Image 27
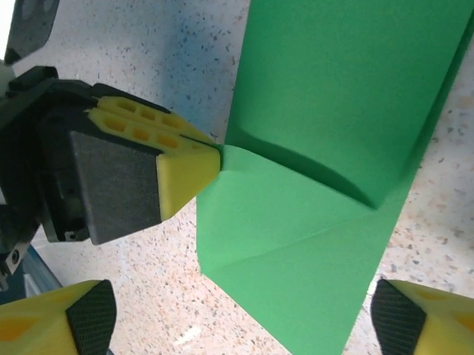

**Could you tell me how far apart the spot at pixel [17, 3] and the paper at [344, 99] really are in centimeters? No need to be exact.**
12 centimeters.

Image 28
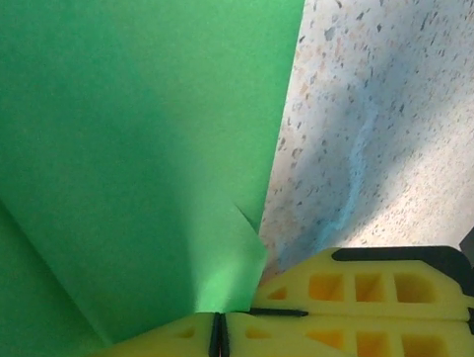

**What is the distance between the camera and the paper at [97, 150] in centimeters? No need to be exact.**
6 centimeters.

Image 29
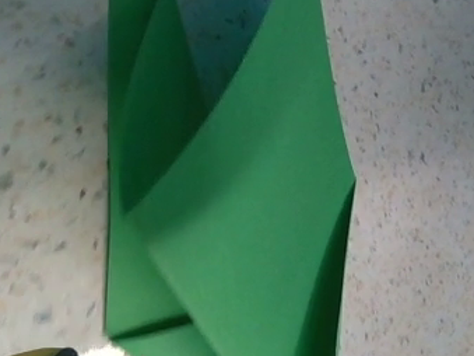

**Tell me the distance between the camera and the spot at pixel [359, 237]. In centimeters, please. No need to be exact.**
22 centimeters.

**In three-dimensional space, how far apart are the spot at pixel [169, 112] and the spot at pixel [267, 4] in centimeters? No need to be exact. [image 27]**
7 centimeters.

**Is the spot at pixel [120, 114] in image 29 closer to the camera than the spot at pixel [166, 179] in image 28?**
No.

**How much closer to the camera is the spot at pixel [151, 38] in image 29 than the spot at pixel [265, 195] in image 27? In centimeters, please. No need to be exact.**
2 centimeters.

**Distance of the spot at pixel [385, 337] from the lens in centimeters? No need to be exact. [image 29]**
25 centimeters.

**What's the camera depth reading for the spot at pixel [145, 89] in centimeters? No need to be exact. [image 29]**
14 centimeters.

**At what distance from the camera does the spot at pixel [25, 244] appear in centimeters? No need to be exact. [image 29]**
13 centimeters.

